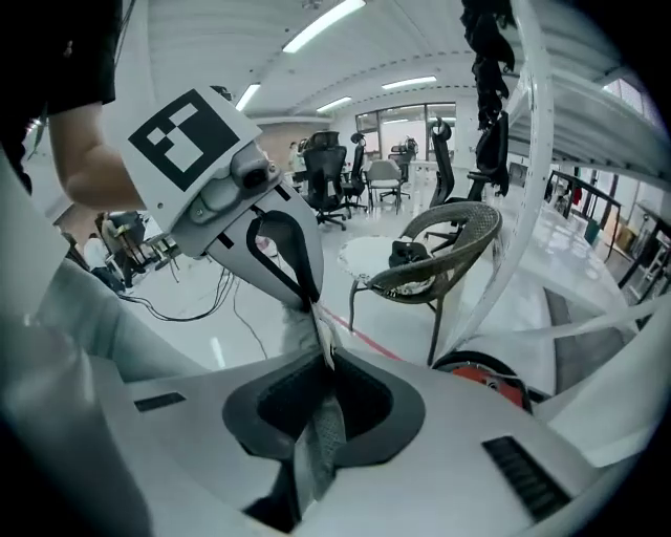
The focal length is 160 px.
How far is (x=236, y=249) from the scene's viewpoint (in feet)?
0.38

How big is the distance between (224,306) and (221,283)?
389 mm

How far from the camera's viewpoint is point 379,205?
263.2 centimetres

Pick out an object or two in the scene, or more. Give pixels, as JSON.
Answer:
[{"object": "vacuum cleaner", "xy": [493, 379]}]

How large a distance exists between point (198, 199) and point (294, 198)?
83 mm

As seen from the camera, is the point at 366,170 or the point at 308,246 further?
the point at 366,170

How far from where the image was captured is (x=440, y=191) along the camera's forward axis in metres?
1.02

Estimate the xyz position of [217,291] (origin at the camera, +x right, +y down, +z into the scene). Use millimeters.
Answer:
(-1164, 218, 1351)

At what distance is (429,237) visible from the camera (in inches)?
59.50

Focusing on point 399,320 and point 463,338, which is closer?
point 463,338

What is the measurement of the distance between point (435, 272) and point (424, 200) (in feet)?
8.71

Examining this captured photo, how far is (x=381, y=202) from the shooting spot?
2705 millimetres

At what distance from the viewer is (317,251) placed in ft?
0.51

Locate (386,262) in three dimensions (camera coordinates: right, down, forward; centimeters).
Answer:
(21.1, -2.6, 63.3)

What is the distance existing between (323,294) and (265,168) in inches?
41.88

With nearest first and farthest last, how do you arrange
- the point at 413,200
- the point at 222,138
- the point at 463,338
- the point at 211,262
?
the point at 222,138, the point at 463,338, the point at 211,262, the point at 413,200

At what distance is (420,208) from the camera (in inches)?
90.32

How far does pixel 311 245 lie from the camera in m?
0.15
